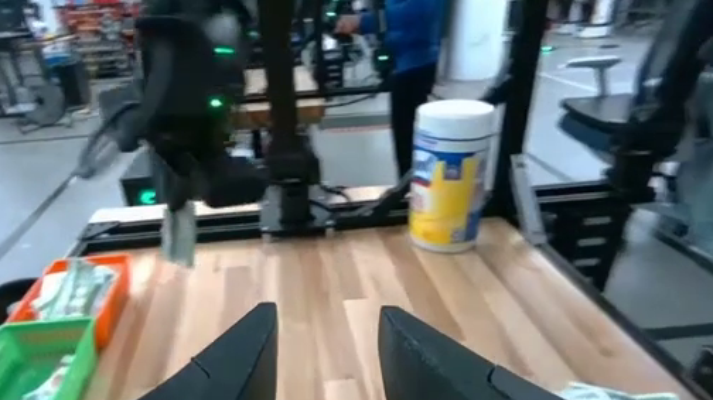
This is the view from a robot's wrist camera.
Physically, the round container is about 219 millimeters in length.
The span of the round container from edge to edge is 96 millimeters.
